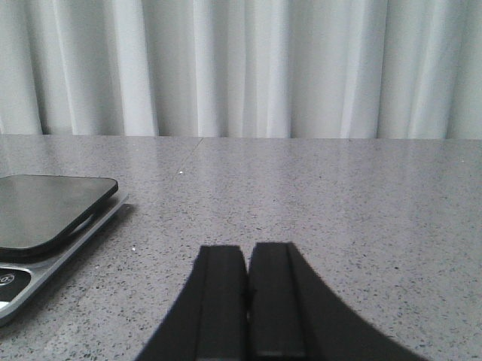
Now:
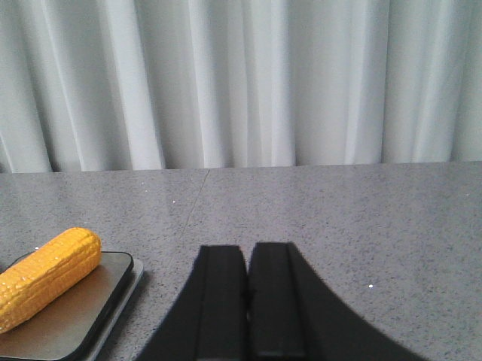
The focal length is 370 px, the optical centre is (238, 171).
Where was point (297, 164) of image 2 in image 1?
[291, 136]
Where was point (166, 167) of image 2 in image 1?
[160, 136]
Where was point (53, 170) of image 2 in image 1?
[44, 133]
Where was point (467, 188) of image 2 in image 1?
[462, 158]
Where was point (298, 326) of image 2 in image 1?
on the gripper
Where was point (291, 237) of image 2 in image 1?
[283, 185]
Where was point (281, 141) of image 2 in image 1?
[277, 113]
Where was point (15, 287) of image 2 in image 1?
out of view
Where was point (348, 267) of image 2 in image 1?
[339, 208]
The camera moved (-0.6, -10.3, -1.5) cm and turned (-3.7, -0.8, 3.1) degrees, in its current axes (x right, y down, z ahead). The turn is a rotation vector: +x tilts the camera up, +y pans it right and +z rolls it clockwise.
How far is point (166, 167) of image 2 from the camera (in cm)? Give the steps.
Same point in image 1: (160, 136)
Lens distortion: small
With the camera's turn undone = (160, 136) rotated by (3.7, 0.8, -3.1) degrees = (162, 116)
Disparity in y = 116 − 167 = -51 px
Pixels from centre = 116 − 171 = -55 px
Depth = (focal length × move down − pixels from centre × move ahead) ÷ disparity = (370 × (-10.3) − (-55) × (-1.5)) ÷ (-51) = (-3811 − 82.5) ÷ (-51) = -3893.5 ÷ (-51) = 76.3 cm
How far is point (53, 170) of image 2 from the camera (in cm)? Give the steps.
Same point in image 1: (44, 133)
Lens distortion: small
With the camera's turn undone = (44, 133) rotated by (3.7, 0.8, -3.1) degrees = (47, 119)
Disparity in y = 119 − 170 = -51 px
Pixels from centre = 119 − 171 = -52 px
Depth = (focal length × move down − pixels from centre × move ahead) ÷ disparity = (370 × (-10.3) − (-52) × (-1.5)) ÷ (-51) = (-3811 − 78) ÷ (-51) = -3889 ÷ (-51) = 76.3 cm
